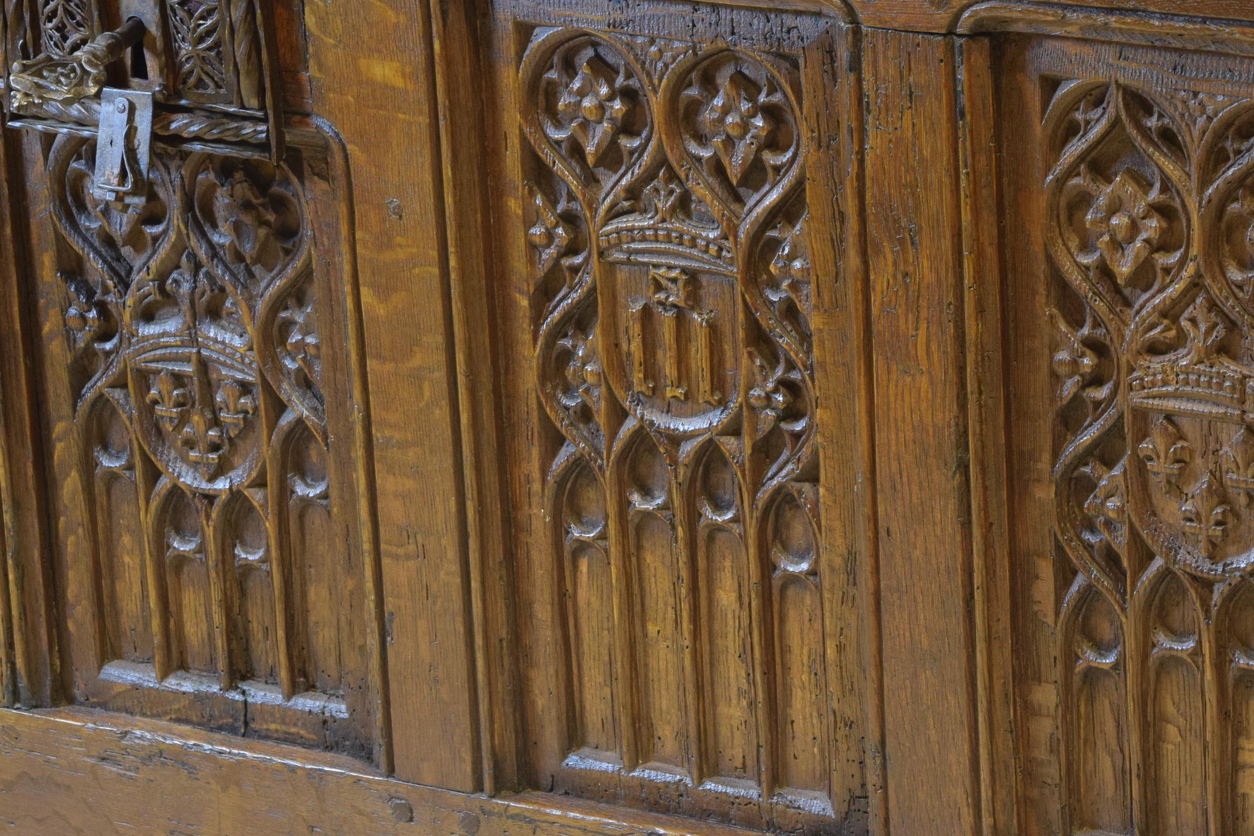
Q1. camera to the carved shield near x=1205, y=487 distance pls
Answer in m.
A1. 1.90

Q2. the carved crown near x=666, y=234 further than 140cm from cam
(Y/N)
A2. Y

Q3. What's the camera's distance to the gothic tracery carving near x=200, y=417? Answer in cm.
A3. 213

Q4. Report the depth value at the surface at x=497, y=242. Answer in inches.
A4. 80

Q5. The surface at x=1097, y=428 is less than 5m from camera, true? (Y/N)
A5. Y

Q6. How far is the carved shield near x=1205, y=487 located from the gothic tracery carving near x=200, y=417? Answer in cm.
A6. 54

